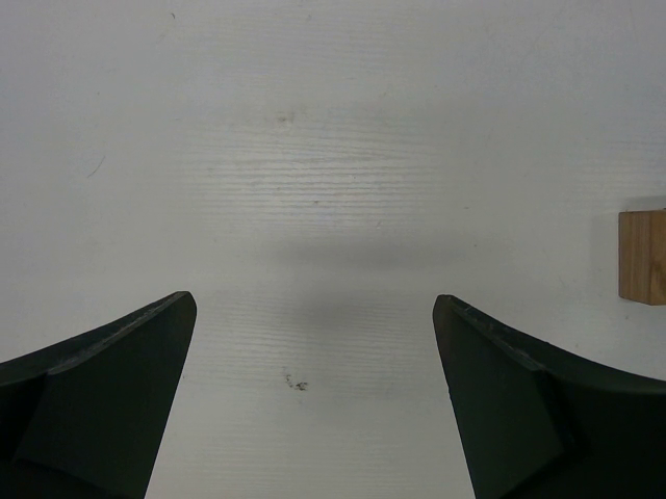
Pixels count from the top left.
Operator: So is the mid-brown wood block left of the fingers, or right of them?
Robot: Right for the mid-brown wood block.
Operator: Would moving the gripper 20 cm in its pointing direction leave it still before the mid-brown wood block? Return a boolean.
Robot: false
